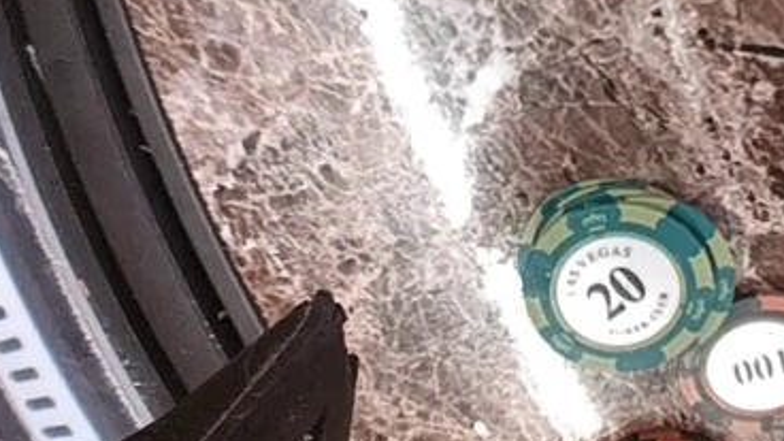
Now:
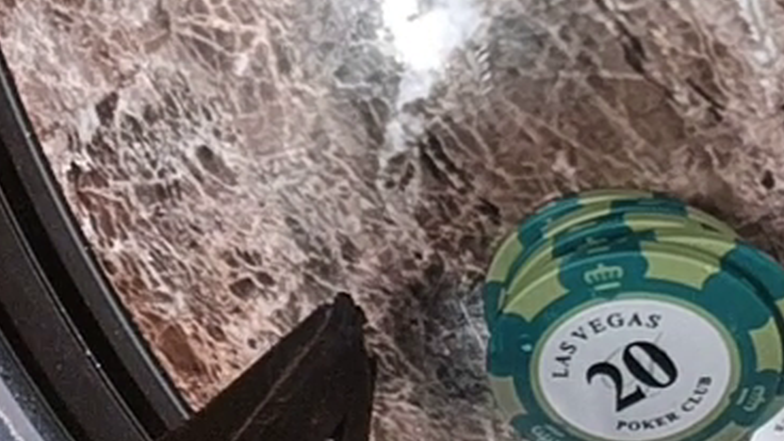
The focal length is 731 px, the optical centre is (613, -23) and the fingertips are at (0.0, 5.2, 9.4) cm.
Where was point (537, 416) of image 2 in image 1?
[556, 327]
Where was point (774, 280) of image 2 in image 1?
[703, 226]
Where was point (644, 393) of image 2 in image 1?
[625, 306]
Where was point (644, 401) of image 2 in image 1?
[625, 313]
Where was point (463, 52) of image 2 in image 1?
[503, 92]
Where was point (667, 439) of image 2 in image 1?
[643, 343]
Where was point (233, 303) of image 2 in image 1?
[338, 279]
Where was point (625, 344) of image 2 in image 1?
[610, 269]
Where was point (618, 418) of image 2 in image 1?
[609, 327]
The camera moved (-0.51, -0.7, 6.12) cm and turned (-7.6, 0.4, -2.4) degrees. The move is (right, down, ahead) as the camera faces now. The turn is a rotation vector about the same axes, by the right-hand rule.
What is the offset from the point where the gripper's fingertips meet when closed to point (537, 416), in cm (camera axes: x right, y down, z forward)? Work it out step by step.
Match in image 1: (556, 327)
Lens distortion: too large to triangulate
Depth by eye ≈ 8.6 cm
Right of the camera ≈ -1.0 cm
Down from the camera ≈ 5.9 cm
Offset = (right, down, depth) - fingertips = (-1.0, 5.9, 8.6) - (0.0, 5.2, 9.4) = (-1.0, 0.7, -0.8) cm
Would closing now pinch that exact spot? yes
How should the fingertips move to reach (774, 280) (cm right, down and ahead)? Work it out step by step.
Match in image 1: (703, 226)
Lens distortion: large, but it mostly cancels out here
With the camera's turn undone = (703, 226) rotated by (7.6, -0.4, 2.4) degrees = (687, 125)
Parallax in y = 125 - 280 = -155 px
Pixels from centre = 125 - (-23) = 148 px
Depth = (focal length * move down - pixels from centre * move ahead) / parallax = (731 * (-0.7) - 148 * 6.12) / (-155) = (-511.7 - 905.76) / (-155) = -1417.46 / (-155) = 9.1 cm
Right of the camera ≈ 2.2 cm
Down from the camera ≈ 4.1 cm
Offset = (right, down, depth) - fingertips = (2.2, 4.1, 9.1) - (0.0, 5.2, 9.4) = (2.2, -1.1, -0.3) cm
Would closing now pinch that exact spot? maybe
